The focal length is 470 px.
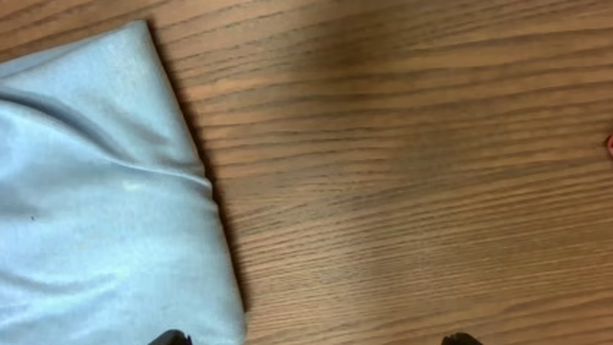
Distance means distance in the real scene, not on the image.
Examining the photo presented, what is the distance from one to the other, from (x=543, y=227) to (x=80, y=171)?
0.825 feet

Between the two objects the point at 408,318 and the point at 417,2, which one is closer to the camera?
the point at 417,2

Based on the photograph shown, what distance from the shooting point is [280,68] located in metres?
0.231

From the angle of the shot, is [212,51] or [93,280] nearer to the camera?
[212,51]

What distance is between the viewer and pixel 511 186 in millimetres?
251

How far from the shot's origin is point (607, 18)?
21.4cm

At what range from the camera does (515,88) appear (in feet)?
0.751

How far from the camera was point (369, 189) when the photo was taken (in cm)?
25.5

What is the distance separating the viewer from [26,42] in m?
0.231

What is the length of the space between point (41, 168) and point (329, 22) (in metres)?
0.162

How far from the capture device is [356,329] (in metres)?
0.296

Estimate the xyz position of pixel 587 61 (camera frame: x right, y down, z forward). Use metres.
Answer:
(0.135, -0.053, 0.222)

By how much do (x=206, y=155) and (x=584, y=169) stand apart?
0.660ft

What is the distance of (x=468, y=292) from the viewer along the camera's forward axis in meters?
0.280

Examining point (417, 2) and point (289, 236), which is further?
point (289, 236)

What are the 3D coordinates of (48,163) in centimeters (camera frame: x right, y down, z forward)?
(-13.1, -0.4, 23.9)

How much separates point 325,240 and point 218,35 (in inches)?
4.92

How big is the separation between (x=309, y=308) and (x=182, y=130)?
0.135m

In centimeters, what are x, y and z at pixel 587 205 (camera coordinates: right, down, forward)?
(15.5, 1.8, 25.3)

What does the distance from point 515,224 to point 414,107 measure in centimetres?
9.2

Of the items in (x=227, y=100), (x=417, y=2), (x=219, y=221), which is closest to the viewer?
(x=417, y=2)

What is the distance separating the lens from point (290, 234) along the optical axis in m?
0.269

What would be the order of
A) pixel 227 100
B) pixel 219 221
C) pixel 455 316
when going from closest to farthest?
pixel 227 100 → pixel 219 221 → pixel 455 316
